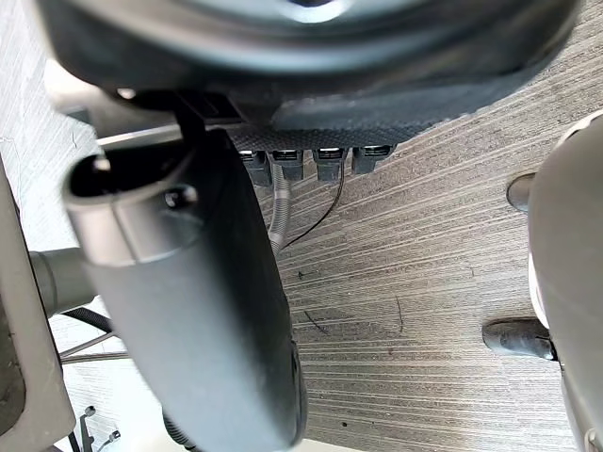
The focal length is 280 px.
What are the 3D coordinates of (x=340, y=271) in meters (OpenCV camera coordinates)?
(0.084, 0.112, 0.762)

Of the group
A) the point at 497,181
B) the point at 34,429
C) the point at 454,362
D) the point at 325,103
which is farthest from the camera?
the point at 454,362

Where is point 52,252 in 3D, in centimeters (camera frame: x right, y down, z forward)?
(-31.2, 2.8, 34.2)

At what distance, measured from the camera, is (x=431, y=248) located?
2.062 ft

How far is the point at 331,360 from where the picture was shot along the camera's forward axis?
32.30 inches

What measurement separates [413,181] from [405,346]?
0.399m

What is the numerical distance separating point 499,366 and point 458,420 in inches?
6.89

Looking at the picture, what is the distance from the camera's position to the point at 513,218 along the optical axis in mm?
539

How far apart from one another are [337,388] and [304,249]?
41.3cm

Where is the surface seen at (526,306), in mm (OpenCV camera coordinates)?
(421, 149, 554)

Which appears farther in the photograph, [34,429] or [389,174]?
[389,174]

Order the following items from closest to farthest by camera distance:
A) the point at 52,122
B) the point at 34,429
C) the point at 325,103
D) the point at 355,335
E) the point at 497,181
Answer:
the point at 325,103 < the point at 34,429 < the point at 497,181 < the point at 355,335 < the point at 52,122

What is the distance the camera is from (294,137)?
85 millimetres

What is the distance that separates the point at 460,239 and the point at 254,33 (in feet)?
2.101

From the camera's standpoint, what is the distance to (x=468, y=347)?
624mm

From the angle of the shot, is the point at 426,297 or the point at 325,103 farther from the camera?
the point at 426,297

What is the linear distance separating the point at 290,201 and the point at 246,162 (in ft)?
2.301

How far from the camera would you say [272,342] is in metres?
0.076

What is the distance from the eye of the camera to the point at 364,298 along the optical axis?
0.737m

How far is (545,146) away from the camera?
1.626ft

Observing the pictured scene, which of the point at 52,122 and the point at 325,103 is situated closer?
the point at 325,103

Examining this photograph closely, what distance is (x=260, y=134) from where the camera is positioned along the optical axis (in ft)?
0.269
